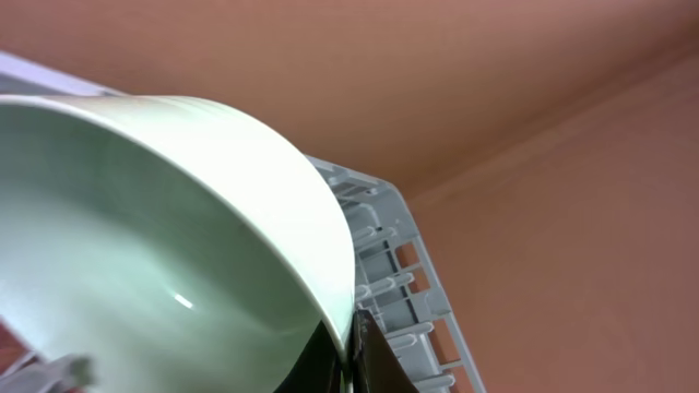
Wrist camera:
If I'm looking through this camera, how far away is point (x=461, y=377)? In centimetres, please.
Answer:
Around 39.3 cm.
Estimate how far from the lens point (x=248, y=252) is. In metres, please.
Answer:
Around 0.135 m.
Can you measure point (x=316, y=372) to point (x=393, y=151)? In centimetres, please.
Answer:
Around 39.4 cm.
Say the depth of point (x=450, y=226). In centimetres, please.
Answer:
Around 60.8 cm.
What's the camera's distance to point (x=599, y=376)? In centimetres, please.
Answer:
Around 48.2 cm.
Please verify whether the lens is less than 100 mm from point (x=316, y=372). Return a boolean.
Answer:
True
